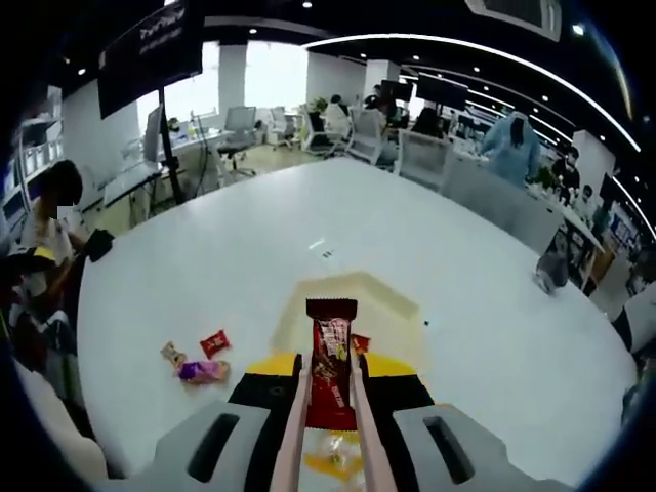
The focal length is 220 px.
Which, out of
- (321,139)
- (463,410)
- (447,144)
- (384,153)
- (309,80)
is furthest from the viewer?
(309,80)

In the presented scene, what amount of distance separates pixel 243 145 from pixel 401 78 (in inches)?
229.42

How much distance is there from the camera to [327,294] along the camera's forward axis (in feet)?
1.136

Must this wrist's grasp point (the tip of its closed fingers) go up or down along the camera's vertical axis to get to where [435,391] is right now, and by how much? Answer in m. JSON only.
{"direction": "down", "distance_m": 0.137}

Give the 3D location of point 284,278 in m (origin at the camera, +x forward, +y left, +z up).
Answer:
(0.377, 0.083, -0.045)

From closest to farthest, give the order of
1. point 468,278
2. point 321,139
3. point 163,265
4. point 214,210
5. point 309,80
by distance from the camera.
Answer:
point 163,265 → point 468,278 → point 214,210 → point 321,139 → point 309,80

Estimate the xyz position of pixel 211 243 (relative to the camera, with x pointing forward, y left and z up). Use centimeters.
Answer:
(43.2, 26.7, 2.2)

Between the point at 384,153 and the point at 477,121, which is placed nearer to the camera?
the point at 384,153

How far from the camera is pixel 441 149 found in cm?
132.1

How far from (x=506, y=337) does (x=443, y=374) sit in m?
0.177

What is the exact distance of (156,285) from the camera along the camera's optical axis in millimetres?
323

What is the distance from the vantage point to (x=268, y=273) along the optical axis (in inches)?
15.05

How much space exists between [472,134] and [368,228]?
6837 millimetres

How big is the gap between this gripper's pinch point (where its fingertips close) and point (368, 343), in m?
0.168

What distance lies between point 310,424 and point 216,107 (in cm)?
516.8

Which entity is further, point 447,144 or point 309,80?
point 309,80

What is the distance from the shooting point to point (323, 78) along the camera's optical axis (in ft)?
14.606

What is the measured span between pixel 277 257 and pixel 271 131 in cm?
451.4

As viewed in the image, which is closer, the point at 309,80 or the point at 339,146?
the point at 339,146

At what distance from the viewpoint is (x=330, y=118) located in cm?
295.8

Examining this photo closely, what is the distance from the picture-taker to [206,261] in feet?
1.275

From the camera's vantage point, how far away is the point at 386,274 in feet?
1.327

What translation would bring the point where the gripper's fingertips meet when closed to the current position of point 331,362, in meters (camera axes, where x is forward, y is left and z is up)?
(-0.003, 0.011, -0.014)

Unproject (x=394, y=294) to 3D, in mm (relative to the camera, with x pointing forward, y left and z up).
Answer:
(329, -99, -66)

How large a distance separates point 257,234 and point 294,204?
6.42 inches

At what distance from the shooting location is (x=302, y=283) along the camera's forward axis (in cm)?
33.0

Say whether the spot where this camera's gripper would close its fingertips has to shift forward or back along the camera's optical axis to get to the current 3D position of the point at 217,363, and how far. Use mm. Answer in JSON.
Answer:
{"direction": "forward", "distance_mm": 103}
